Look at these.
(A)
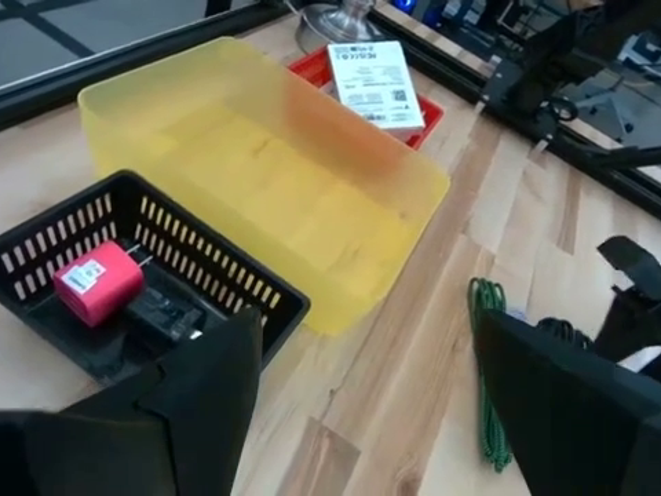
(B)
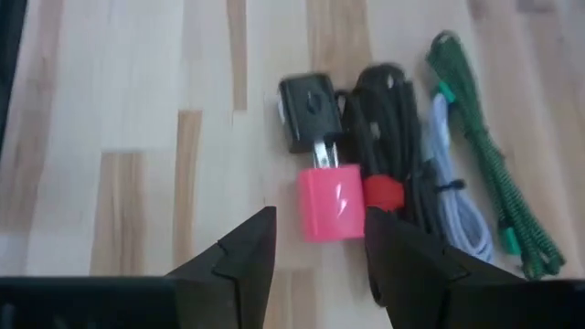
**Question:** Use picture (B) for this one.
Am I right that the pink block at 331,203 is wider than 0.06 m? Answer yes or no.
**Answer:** no

